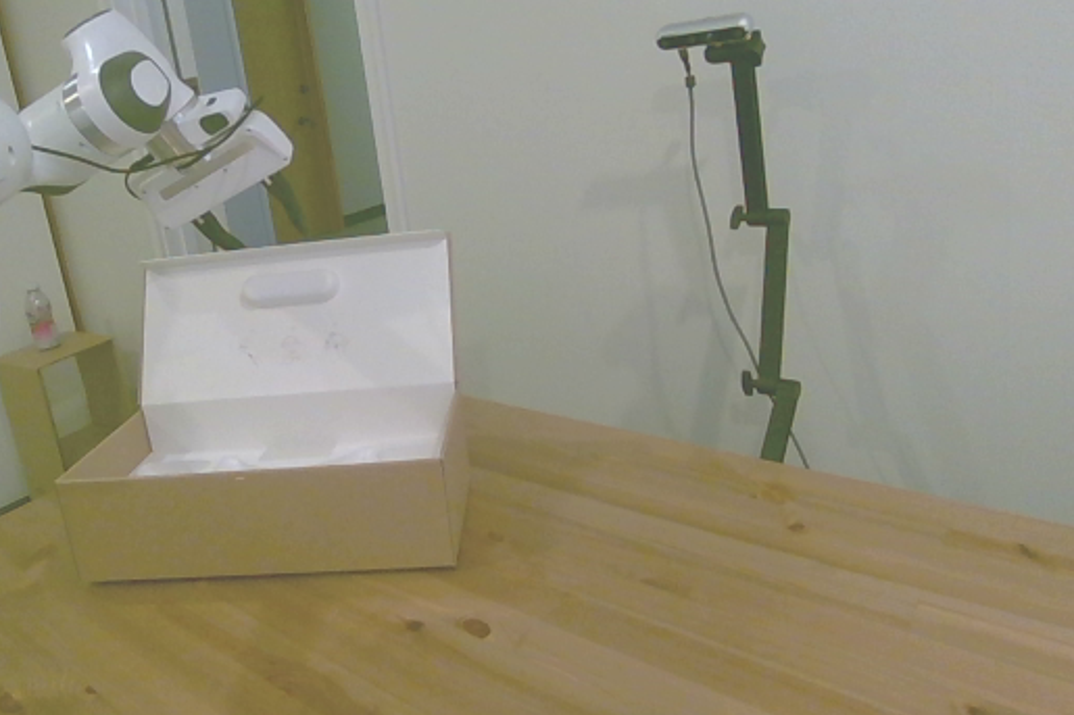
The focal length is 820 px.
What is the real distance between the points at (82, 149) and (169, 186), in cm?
16.3
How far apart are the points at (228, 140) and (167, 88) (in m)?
0.099
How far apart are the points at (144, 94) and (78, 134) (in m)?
0.078
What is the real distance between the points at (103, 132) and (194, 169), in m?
0.165
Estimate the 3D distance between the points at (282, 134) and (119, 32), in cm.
20.8
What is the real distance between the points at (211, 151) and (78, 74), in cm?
17.8
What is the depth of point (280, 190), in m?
1.017
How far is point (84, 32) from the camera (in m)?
0.875
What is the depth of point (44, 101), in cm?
85.1
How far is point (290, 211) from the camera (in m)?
1.034
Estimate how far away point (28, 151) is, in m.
0.849
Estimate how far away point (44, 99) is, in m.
0.853
